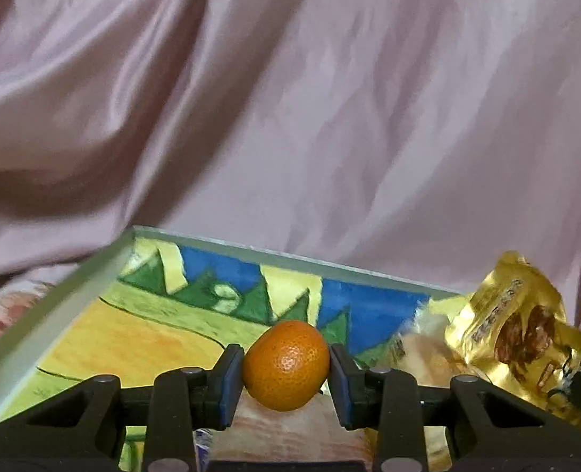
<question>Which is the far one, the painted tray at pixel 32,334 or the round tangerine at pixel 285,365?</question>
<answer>The painted tray.</answer>
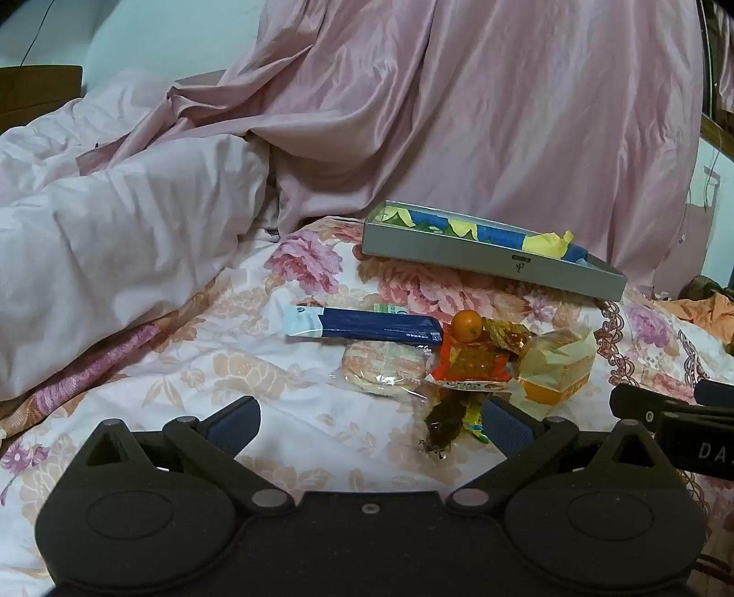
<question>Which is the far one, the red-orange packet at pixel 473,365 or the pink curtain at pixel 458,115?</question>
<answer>The pink curtain.</answer>
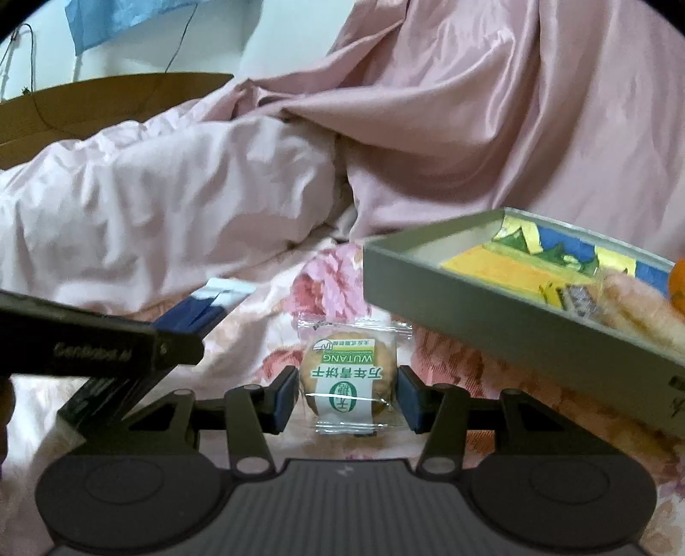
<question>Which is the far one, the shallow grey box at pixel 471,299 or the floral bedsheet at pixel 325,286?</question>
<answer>The floral bedsheet.</answer>
